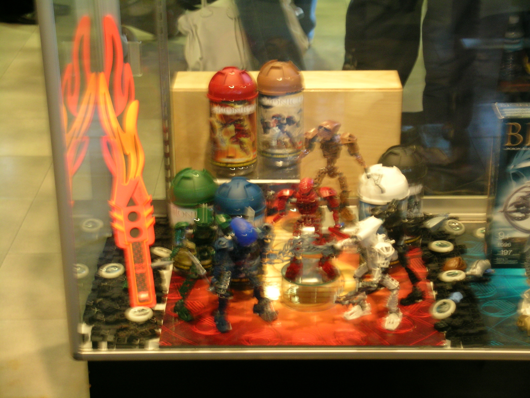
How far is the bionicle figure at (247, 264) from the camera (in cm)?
186.8
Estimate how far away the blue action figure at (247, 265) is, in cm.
186.8
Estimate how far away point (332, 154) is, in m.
2.075
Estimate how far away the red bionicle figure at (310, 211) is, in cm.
191.1
